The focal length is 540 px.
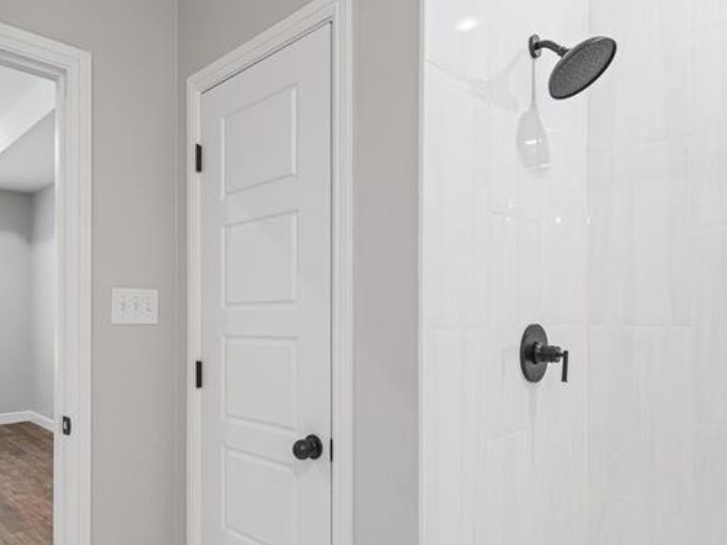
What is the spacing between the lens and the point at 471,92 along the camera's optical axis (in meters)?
1.49

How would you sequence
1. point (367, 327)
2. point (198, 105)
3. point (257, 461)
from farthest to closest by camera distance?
point (198, 105), point (257, 461), point (367, 327)

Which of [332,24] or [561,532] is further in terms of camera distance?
[561,532]

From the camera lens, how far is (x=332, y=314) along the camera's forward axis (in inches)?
57.2

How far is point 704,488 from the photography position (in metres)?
1.84

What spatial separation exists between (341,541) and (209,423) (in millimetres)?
665

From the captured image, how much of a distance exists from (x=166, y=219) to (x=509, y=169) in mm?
1189

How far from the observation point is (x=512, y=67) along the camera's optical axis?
1680 mm

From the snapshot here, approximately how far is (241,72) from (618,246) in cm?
143

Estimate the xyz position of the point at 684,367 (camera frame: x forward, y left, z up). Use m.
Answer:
(1.90, -1.02, -0.32)

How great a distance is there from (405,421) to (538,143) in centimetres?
101

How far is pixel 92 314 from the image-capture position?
1719mm

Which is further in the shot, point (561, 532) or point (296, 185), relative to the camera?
point (561, 532)

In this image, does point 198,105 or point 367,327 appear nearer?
point 367,327

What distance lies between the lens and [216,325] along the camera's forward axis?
179 cm

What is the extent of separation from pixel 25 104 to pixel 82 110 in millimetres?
2945

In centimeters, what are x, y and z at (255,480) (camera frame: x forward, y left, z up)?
(163, 35, -65)

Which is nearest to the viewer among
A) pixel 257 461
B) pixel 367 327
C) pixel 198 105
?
pixel 367 327

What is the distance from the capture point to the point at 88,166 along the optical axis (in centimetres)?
174

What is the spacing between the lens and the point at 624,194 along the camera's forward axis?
2058 mm

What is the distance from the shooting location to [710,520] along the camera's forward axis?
1.82 meters

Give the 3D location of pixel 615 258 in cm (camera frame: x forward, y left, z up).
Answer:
(205, -86, 4)

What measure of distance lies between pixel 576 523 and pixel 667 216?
1091mm
